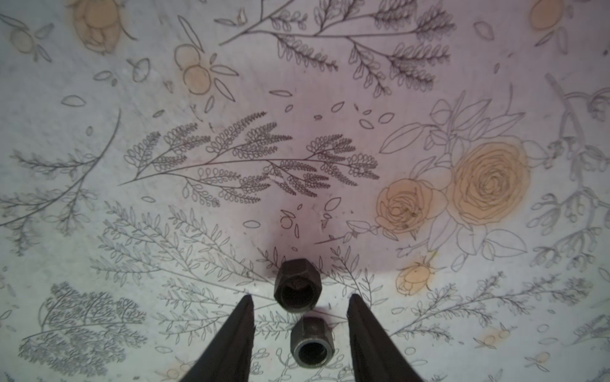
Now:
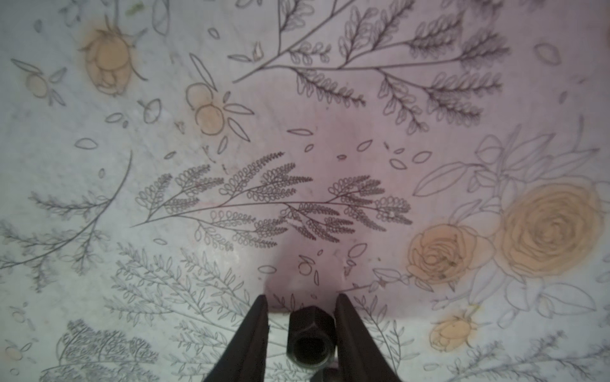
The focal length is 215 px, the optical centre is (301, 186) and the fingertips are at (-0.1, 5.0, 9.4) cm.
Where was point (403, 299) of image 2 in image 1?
[373, 248]
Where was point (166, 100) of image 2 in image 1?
[155, 59]
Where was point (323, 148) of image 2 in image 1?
[302, 109]
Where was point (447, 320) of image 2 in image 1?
[410, 266]
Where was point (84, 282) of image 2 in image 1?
[69, 243]
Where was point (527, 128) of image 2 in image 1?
[470, 94]
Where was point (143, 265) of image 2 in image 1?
[131, 223]
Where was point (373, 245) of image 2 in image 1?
[346, 198]
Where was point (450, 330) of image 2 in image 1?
[413, 275]
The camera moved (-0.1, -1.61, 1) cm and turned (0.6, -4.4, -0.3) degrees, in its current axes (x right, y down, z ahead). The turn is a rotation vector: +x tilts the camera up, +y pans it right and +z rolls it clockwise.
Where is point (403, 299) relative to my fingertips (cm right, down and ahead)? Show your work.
Same point in image 1: (373, 248)
Lens distortion: small
Corrected for the turn = (373, 248) rotated by (-0.6, 4.4, 0.3) degrees = (392, 253)
Parallax in y = 253 - 299 = -46 px
Pixels from centre = 253 - 186 = 67 px
Depth = (focal length · move down - pixels from centre · move ahead) / parallax = (215 · (-1.61) - 67 · 1) / (-46) = (-346.15 - 67) / (-46) = -413.15 / (-46) = 9.0 cm
Right of the camera ≈ 4.3 cm
Down from the camera ≈ 4.4 cm
Offset = (right, down, depth) - fingertips = (4.3, 4.4, 9.0) - (-0.1, 5.0, 9.4) = (4.4, -0.6, -0.4) cm
If I closed now, would that point be between the fingertips? maybe
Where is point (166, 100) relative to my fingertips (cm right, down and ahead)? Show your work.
Same point in image 1: (155, 59)
Lens distortion: small, but non-square pixels can throw off triangulation
Estimated depth ≈ 7.8 cm
Right of the camera ≈ -4.9 cm
Down from the camera ≈ -2.9 cm
Offset = (right, down, depth) - fingertips = (-4.9, -2.9, 7.8) - (-0.1, 5.0, 9.4) = (-4.8, -7.9, -1.6) cm
If I closed now, would that point be between the fingertips? no
